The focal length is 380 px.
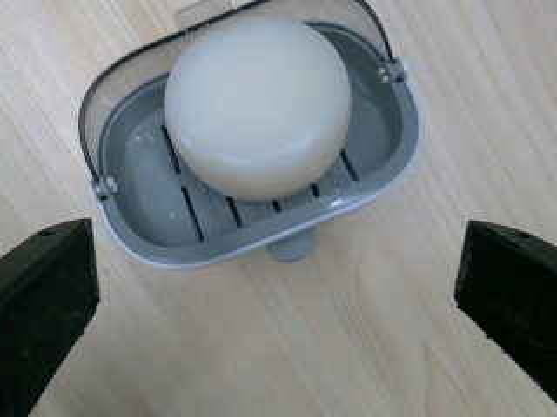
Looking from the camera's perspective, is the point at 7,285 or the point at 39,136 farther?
the point at 39,136

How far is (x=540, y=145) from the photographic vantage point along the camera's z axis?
0.21 meters

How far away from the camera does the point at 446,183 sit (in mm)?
211

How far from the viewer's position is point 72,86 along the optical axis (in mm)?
181

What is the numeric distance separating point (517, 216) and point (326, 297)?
0.11 metres

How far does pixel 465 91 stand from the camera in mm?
205

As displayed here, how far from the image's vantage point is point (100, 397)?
0.21m

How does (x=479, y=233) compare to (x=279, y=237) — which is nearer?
(x=479, y=233)

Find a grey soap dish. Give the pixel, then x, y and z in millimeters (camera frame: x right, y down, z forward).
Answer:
(136, 164), at (-63, -20, 162)

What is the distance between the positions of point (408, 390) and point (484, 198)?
4.59 inches

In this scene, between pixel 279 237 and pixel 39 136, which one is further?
pixel 39 136

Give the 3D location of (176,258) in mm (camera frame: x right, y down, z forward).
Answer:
(-42, 20, 152)

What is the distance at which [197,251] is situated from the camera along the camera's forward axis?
0.505ft

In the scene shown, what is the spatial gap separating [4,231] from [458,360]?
0.26 metres

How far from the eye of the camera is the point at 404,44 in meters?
0.20

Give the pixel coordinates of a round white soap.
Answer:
(258, 105)

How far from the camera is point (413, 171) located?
208 mm

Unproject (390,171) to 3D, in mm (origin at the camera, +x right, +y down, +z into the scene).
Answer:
(43, -15, 152)

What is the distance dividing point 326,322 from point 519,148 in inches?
5.48
